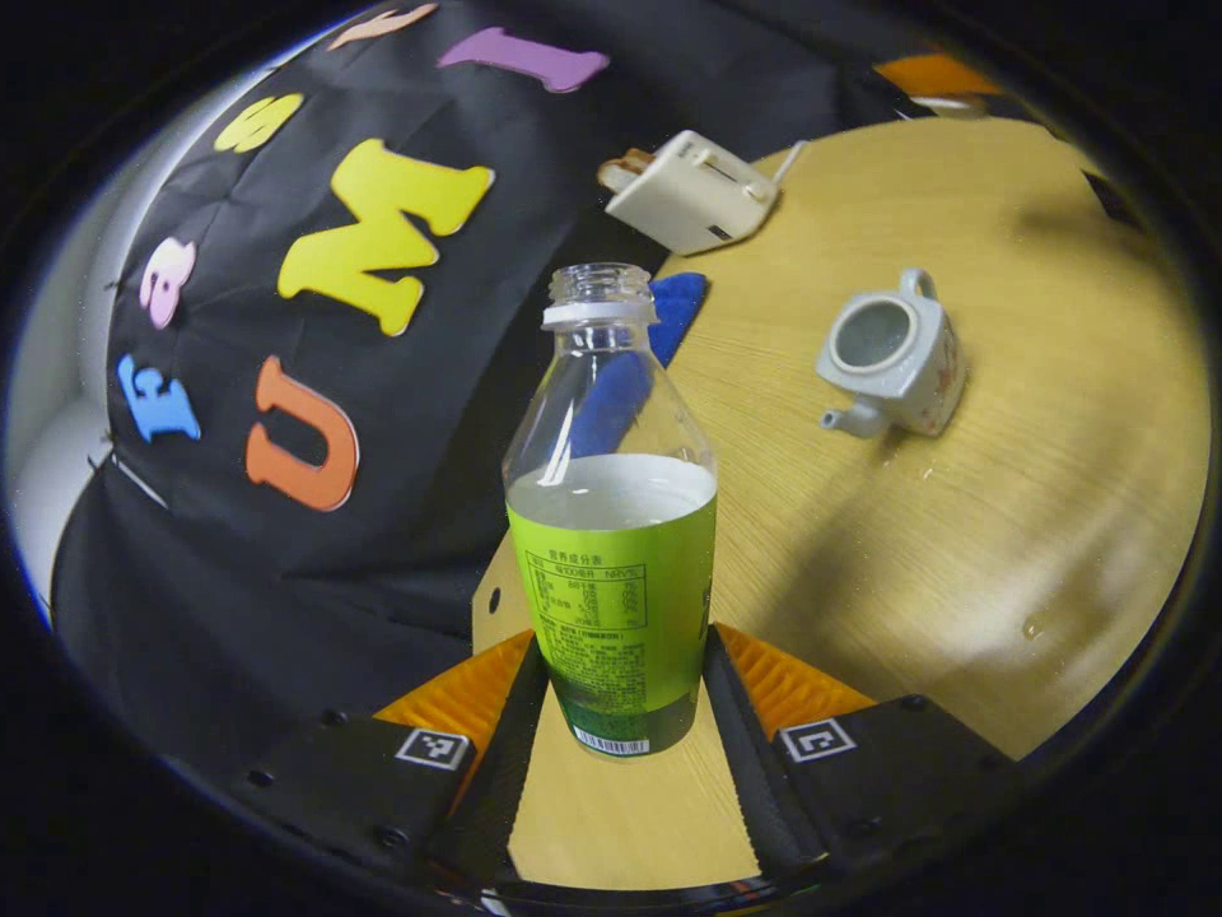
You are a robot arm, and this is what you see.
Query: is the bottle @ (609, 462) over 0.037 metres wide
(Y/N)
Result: Y.
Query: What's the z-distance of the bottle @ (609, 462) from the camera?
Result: 0.092 metres.
